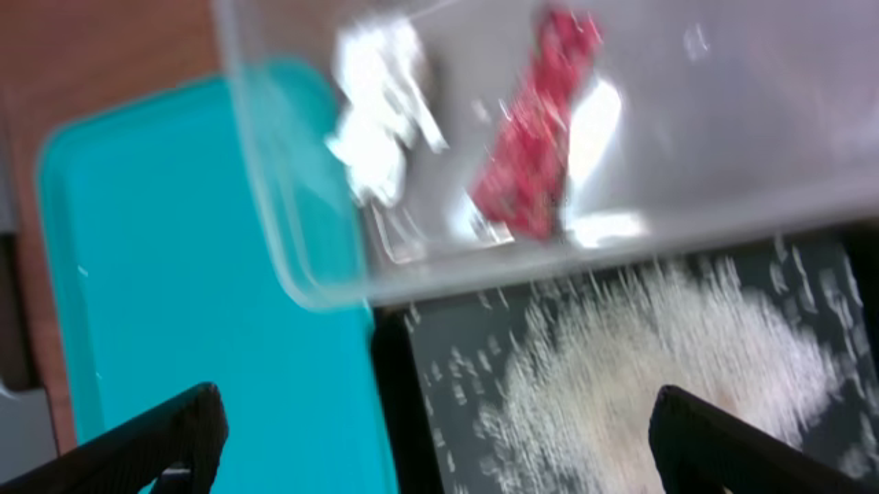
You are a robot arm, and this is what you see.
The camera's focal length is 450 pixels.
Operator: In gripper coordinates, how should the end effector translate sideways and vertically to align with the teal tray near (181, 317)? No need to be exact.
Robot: 21 cm to the left, 13 cm down.
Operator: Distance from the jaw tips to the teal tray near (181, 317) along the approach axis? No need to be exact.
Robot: Approx. 23 cm.
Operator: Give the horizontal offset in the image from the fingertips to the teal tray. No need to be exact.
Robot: 21 cm to the left.
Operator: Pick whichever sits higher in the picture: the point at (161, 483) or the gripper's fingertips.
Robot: The gripper's fingertips.
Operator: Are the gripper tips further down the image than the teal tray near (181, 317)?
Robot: Yes.
